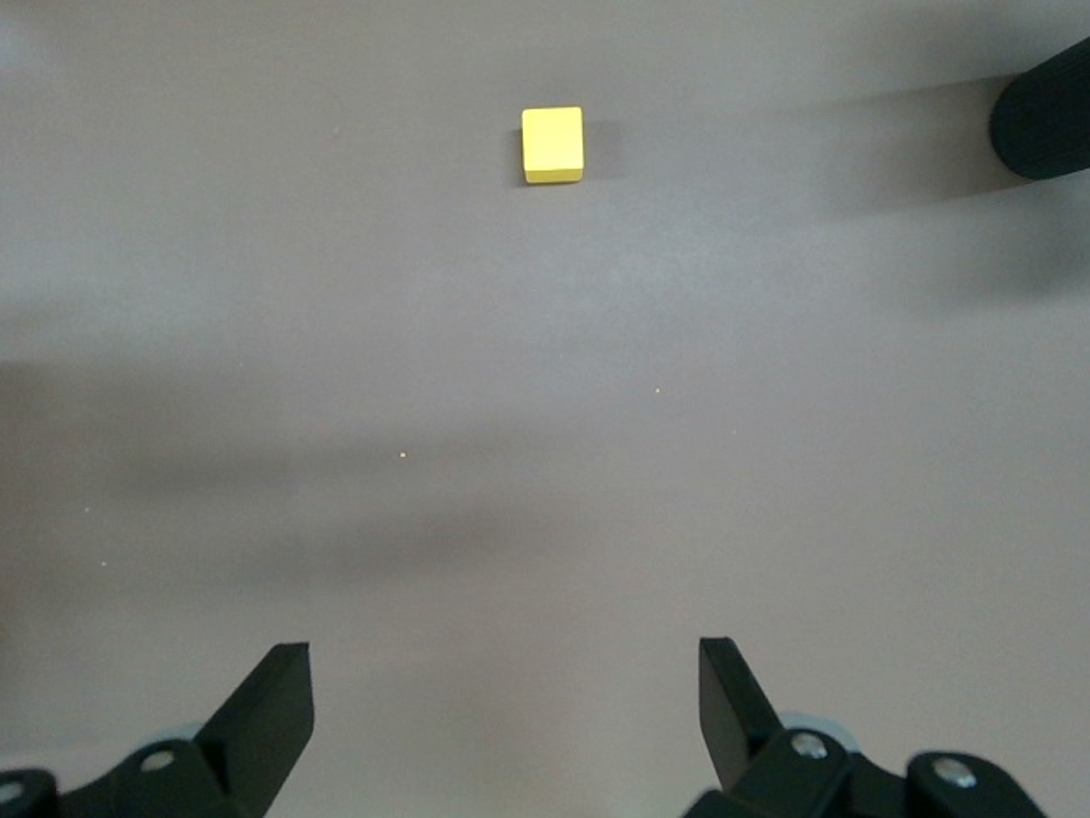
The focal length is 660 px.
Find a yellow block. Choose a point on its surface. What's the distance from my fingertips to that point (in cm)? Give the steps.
Where the fingertips would meet: pixel (505, 651), depth ≈ 16.4 cm
Yellow block: pixel (550, 132), depth ≈ 54.1 cm
Ahead = object depth - fingertip depth = 54.1 - 16.4 = 37.7 cm
Right of the fingertips ≈ 1.2 cm
Down from the fingertips ≈ -29.0 cm
Straight-line distance = √(ahead² + right² + down²) = √(37.7² + 1.2² + (-29.0)²) = 47.6 cm
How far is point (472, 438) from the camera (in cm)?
61.9
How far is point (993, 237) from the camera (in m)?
0.591
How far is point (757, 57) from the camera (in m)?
0.574
